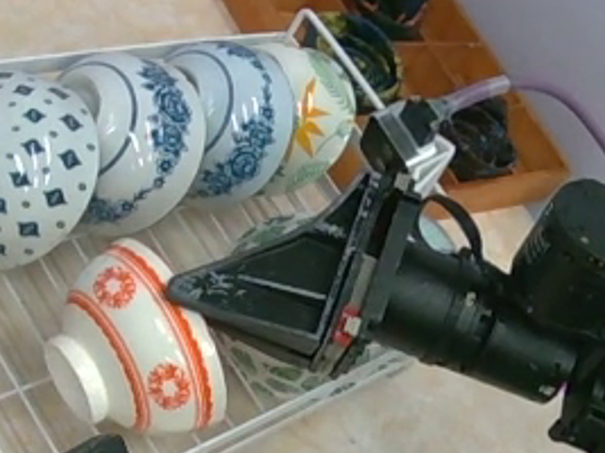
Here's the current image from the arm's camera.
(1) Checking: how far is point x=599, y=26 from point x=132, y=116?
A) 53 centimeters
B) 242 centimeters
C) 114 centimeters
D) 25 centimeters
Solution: A
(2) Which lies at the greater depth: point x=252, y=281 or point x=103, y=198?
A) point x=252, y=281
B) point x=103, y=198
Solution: B
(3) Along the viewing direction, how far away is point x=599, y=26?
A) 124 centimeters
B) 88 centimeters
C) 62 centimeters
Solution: B
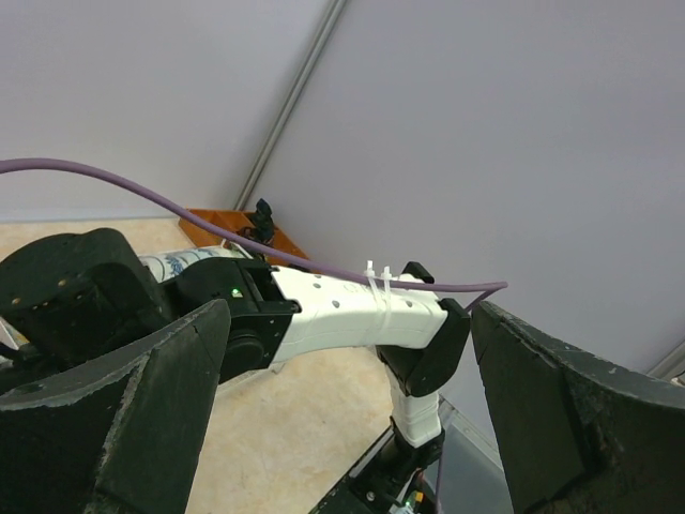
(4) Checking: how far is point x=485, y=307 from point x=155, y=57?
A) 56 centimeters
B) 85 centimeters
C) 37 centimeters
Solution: B
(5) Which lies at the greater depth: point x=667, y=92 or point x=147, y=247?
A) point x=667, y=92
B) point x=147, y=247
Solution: B
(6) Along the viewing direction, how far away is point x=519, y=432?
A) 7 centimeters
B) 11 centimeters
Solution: B
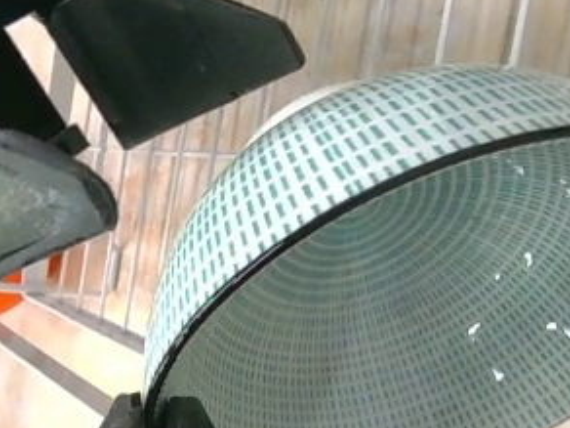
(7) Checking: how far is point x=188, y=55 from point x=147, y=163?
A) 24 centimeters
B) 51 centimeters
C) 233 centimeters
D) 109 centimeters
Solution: A
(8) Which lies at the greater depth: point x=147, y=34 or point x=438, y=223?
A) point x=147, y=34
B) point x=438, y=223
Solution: A
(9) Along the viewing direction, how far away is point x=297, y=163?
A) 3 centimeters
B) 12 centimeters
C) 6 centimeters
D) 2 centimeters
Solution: B
